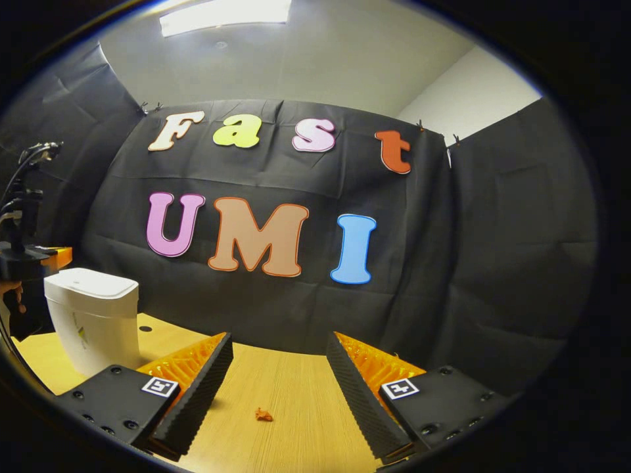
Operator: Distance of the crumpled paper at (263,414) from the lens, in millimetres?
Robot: The crumpled paper at (263,414) sits about 319 mm away.
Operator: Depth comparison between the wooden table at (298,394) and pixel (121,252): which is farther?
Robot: Farther: pixel (121,252)
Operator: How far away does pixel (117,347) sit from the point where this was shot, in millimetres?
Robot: 228 mm.
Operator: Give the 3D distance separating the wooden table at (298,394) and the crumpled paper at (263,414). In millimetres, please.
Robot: About 147 mm, straight-line.
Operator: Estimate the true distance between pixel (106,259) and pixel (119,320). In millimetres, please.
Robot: The distance is about 757 mm.
